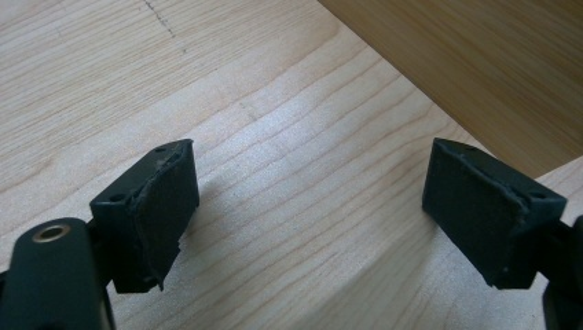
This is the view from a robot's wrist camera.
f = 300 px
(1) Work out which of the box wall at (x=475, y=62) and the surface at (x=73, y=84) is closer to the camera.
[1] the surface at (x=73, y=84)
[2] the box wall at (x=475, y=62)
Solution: [2]
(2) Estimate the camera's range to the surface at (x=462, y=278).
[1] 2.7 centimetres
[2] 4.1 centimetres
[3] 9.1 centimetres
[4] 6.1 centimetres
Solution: [3]
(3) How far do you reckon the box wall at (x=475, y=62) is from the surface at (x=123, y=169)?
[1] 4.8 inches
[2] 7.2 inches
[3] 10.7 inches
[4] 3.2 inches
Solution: [1]
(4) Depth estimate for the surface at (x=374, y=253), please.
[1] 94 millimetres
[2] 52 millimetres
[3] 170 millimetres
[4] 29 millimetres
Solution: [1]
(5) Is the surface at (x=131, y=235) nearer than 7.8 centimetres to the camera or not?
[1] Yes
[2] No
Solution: [1]
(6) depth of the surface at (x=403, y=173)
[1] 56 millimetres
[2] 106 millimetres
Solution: [2]
